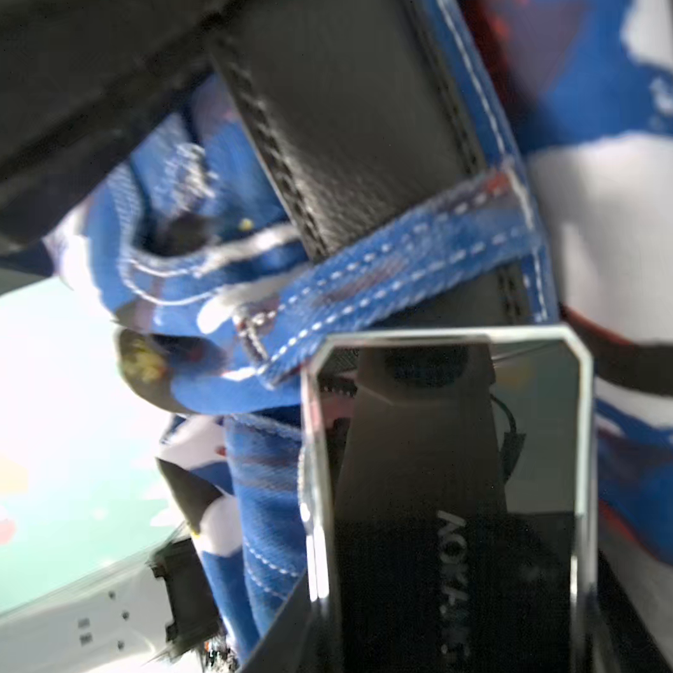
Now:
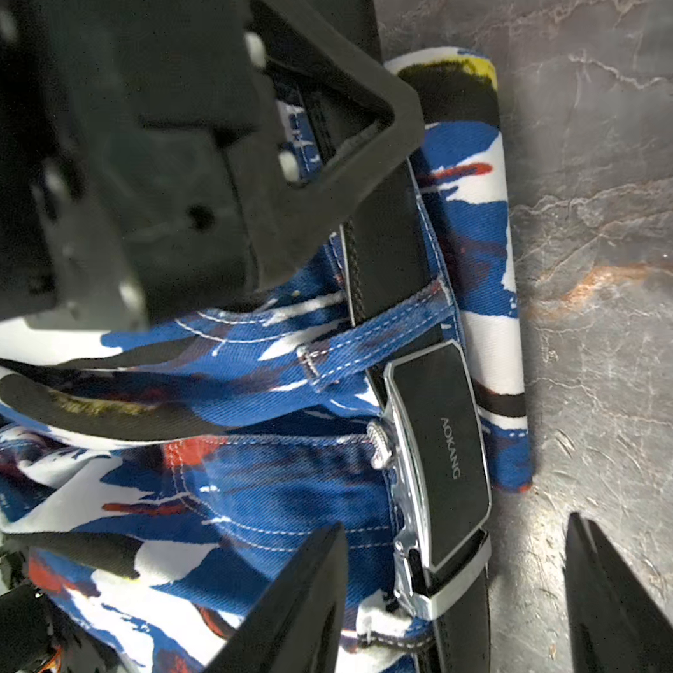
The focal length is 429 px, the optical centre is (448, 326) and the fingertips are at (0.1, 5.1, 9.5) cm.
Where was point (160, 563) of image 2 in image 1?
[219, 532]
